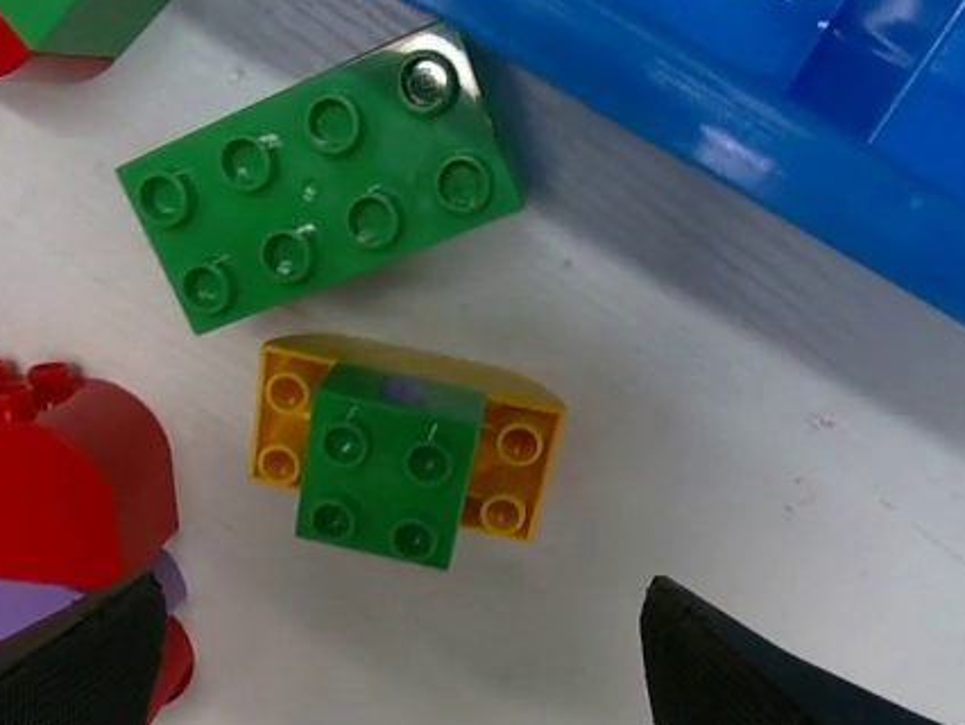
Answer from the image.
Question: How far is the green lego near 363,166 from my fingertips?
Answer: 2.8 inches

Question: What's the approach distance from the fingertips to the green brick near 395,438?
Answer: 1.2 inches

